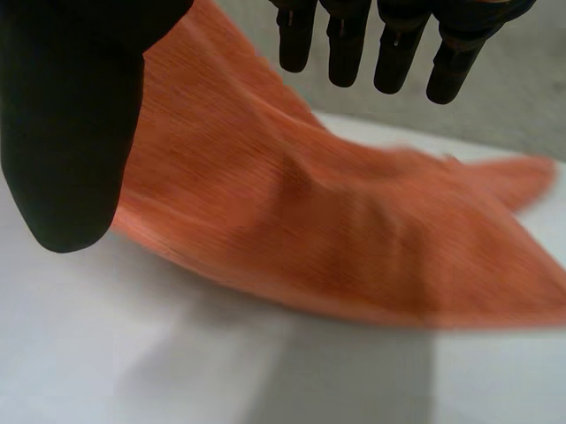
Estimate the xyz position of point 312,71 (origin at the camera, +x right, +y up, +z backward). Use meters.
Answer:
(0.061, 0.258, -0.652)

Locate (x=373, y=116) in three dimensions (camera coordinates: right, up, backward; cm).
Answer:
(17.2, 17.1, -63.9)

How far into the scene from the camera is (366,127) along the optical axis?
1.999ft

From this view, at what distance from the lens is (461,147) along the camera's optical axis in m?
0.56

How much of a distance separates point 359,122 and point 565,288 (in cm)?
45.9

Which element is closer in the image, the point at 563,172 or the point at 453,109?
the point at 563,172

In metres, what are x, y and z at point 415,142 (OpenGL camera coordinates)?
(0.215, 0.106, -0.553)

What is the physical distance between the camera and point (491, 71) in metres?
0.54

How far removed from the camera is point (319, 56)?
636 mm

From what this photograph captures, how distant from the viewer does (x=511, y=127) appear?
1.832ft

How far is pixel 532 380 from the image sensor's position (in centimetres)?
18.0

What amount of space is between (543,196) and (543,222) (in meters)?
0.08

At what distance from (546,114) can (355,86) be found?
0.989 ft

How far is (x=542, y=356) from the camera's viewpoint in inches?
7.50

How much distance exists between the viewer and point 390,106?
0.62m

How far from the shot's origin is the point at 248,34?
2.207ft

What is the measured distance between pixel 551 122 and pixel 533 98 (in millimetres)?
46

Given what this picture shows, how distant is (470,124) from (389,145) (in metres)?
0.16

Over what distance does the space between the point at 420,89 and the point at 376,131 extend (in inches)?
4.09
